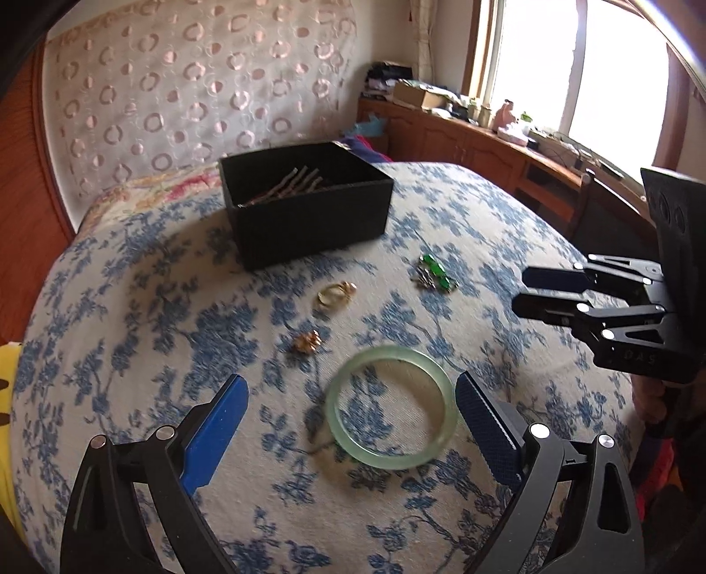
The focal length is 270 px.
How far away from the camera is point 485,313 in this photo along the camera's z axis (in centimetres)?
18.9

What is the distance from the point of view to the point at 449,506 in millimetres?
99

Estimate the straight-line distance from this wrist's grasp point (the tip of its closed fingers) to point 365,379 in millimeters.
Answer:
21

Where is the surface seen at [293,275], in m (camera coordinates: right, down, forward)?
(-0.044, -0.019, 0.199)

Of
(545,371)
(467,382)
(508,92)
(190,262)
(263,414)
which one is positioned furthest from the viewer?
(508,92)

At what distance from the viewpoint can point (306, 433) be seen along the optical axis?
0.123 metres

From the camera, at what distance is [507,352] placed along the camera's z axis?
16.6 cm

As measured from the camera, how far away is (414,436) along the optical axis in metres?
0.126

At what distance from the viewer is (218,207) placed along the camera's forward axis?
26.3cm

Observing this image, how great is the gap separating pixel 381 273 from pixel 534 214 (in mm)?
310

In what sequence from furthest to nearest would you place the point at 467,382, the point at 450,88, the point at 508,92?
the point at 450,88, the point at 508,92, the point at 467,382

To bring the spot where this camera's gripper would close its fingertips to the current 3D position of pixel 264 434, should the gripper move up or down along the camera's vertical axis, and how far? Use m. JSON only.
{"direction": "down", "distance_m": 0.033}

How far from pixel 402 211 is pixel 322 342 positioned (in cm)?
18.3

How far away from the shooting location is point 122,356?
0.436ft

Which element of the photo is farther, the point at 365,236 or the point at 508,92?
the point at 508,92

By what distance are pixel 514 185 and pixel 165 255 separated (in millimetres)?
1408

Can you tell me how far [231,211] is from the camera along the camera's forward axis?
0.548 feet

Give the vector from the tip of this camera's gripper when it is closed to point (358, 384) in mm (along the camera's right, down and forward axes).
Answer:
(4, 12, 14)

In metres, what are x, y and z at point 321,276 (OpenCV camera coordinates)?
(-0.023, -0.018, 0.200)

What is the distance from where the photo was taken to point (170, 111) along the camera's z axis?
46.48 inches

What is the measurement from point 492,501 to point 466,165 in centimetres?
157.0

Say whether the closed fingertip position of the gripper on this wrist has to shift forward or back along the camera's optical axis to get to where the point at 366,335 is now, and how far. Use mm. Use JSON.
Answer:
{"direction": "forward", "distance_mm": 37}

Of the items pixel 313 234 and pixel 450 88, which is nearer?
pixel 313 234

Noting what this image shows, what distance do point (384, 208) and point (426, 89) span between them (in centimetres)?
169.2

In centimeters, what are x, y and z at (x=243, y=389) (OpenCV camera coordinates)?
(-4.6, 3.7, 10.4)

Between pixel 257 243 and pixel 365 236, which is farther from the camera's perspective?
pixel 365 236

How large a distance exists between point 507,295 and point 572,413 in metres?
0.114
